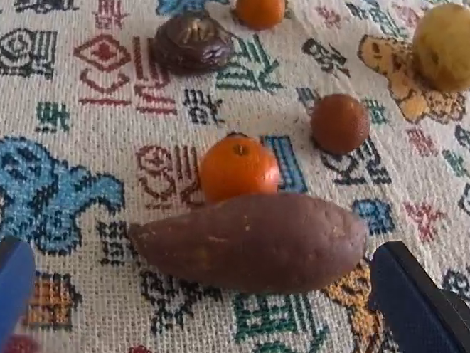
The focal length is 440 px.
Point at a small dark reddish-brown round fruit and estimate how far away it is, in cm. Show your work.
Pixel: (338, 122)
Edges: (340, 93), (340, 155)
Size in pixels = 155 − 93 = 62 px
Physical size ≈ 3.1 cm
Depth = focal length × physical size ÷ size in pixels = 440 × 3.1 ÷ 62 = 22.0 cm
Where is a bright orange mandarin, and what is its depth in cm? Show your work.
Pixel: (238, 169)
Edges: (197, 173), (276, 159)
Size in pixels = √((276 − 197)² + (173 − 159)²) = 80 px
Physical size ≈ 3.3 cm
Depth = focal length × physical size ÷ size in pixels = 440 × 3.3 ÷ 80 = 18.1 cm
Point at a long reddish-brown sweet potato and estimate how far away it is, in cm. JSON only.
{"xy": [249, 243], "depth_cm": 14.5}
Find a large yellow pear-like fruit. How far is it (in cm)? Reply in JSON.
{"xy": [453, 45], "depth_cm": 25.8}
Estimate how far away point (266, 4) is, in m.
0.275
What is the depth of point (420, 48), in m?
0.284
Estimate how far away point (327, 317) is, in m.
0.162
